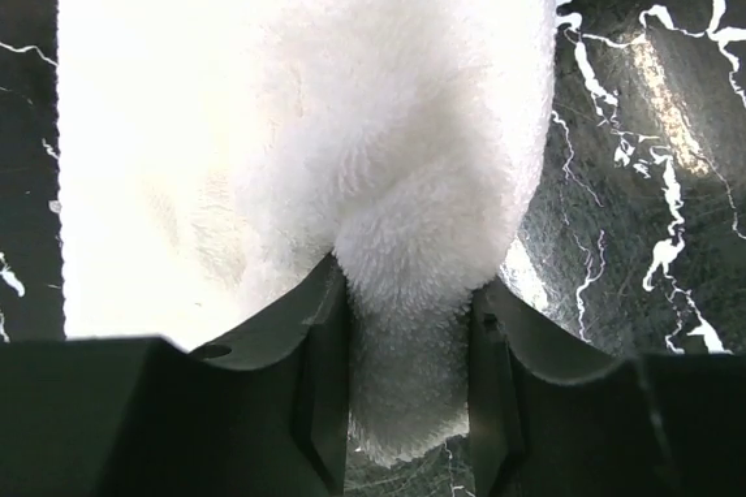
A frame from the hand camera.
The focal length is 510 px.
How far am I from the towel @ (x=210, y=20), measured at the fingertips in centimetres? Format: JSON
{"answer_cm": 9.7}

